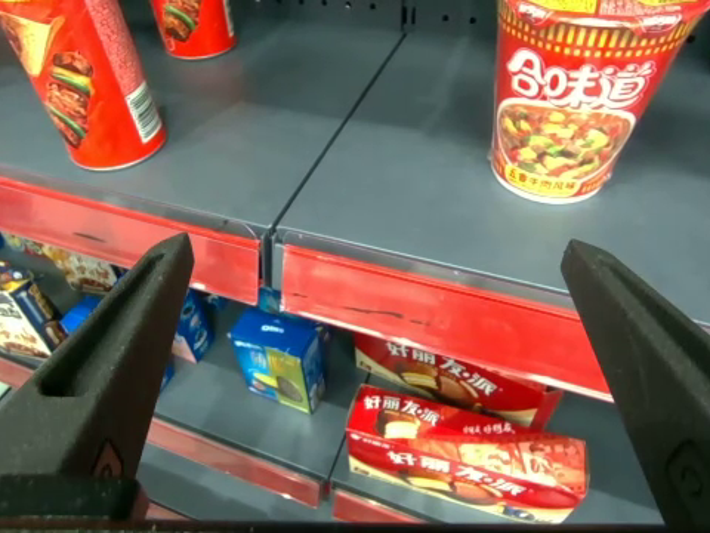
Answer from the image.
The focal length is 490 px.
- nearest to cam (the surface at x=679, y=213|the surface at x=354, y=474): the surface at x=679, y=213
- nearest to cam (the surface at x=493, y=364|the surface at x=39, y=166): the surface at x=493, y=364
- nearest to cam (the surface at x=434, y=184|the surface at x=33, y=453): the surface at x=33, y=453
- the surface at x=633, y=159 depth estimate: 31.7cm
